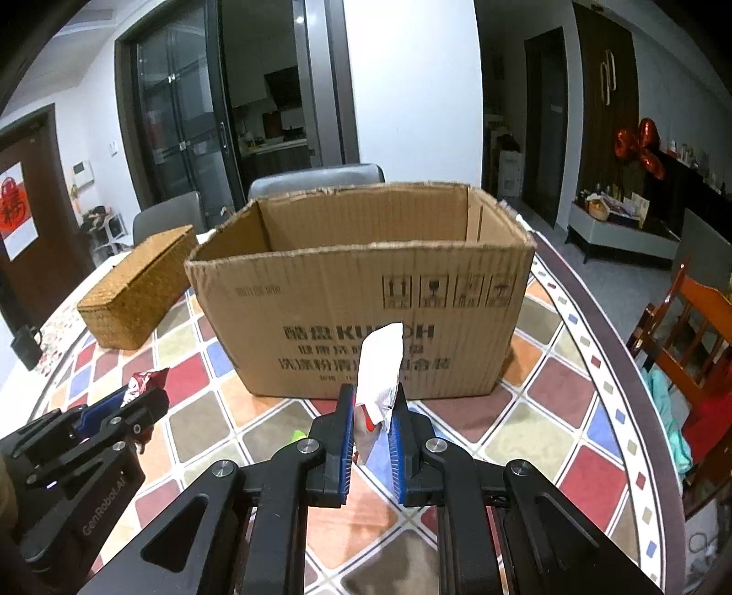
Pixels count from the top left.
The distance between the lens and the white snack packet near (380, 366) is 10.0 cm.
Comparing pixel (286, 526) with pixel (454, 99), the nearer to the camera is pixel (286, 526).
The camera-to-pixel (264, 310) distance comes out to 17.9 cm.
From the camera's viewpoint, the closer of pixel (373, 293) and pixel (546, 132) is pixel (373, 293).
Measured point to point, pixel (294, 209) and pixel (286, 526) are 28.5 cm apart.
